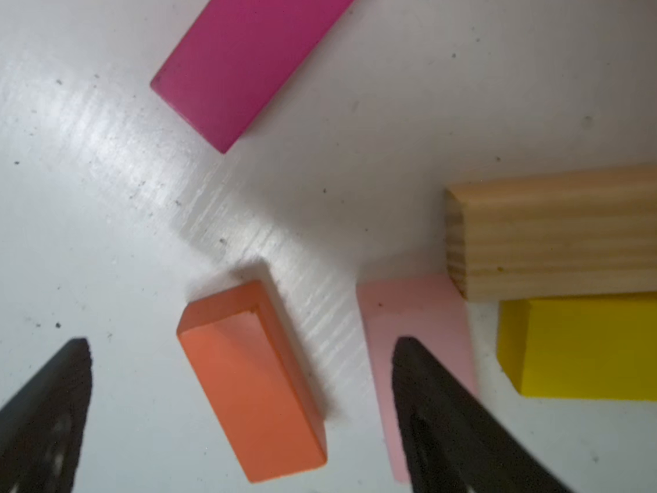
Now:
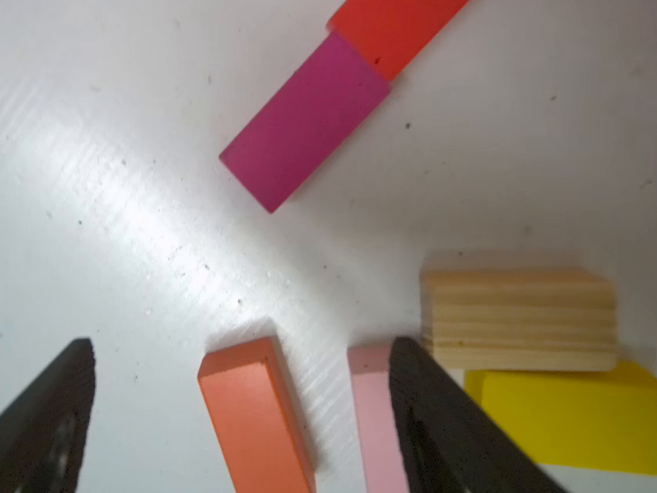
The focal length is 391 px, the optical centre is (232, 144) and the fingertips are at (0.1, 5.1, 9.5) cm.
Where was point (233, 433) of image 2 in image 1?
[224, 390]
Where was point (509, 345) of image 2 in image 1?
[563, 267]
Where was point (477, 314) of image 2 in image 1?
[521, 233]
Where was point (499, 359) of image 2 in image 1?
[549, 285]
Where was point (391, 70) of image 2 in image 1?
out of view
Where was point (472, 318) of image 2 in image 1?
[516, 238]
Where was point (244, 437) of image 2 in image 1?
[237, 394]
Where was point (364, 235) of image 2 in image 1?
[372, 147]
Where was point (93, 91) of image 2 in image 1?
out of view
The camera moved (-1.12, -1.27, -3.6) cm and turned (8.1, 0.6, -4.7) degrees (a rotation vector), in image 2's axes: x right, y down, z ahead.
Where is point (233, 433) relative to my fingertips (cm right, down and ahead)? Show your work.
Same point in image 1: (224, 390)
Lens distortion: small, but non-square pixels can throw off triangulation
Depth: about 15.3 cm
Right of the camera: about 0.0 cm
Down from the camera: about 10.6 cm
From the fingertips = (right, down, depth) - fingertips = (0.0, 10.6, 15.3) - (0.1, 5.1, 9.5) = (-0.1, 5.5, 5.8) cm
Between the fingers? no
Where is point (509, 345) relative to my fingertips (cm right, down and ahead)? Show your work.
Same point in image 1: (563, 267)
Lens distortion: small
Corrected for the turn = (563, 267) rotated by (-8.1, -0.6, 4.7) degrees = (562, 358)
Parallax in x = 562 - 509 = 53 px
Pixels from centre = 562 - 232 = 330 px
Depth = (focal length * move right - pixels from centre * move ahead) / parallax = (391 * (-1.12) - 330 * (-3.6)) / 53 = (-437.92 - (-1188)) / 53 = 750.08 / 53 = 14.2 cm
Right of the camera: about 10.0 cm
Down from the camera: about 6.8 cm
From the fingertips = (right, down, depth) - fingertips = (10.0, 6.8, 14.2) - (0.1, 5.1, 9.5) = (9.9, 1.7, 4.7) cm
Between the fingers? no
